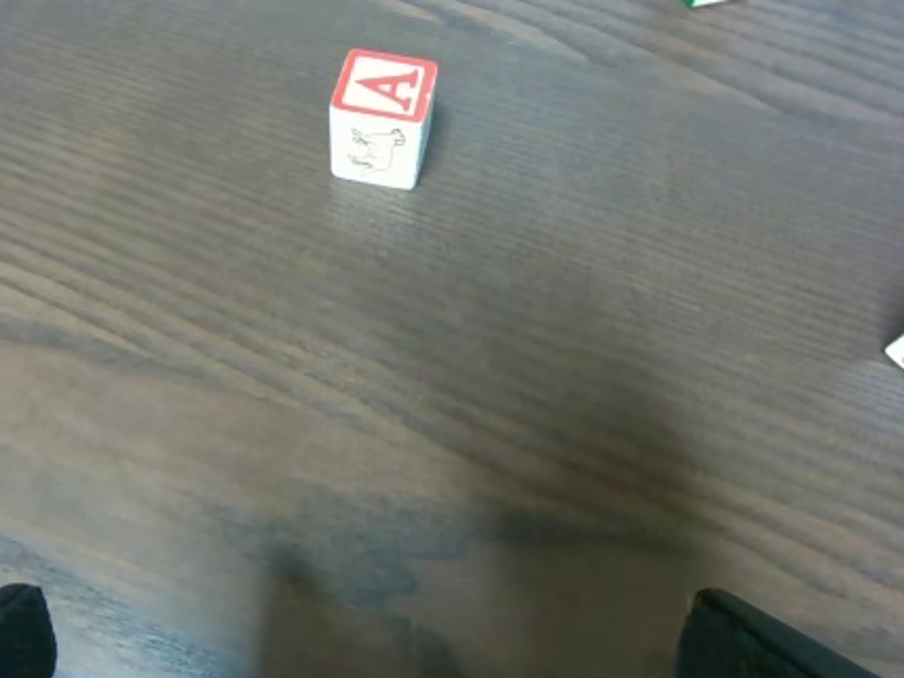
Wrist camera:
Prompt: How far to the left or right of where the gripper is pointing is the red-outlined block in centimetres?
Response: 0.9 centimeters to the right

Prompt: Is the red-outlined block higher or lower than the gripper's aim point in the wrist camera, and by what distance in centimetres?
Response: 6.1 centimeters up

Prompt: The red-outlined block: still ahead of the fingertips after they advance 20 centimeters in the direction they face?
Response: no

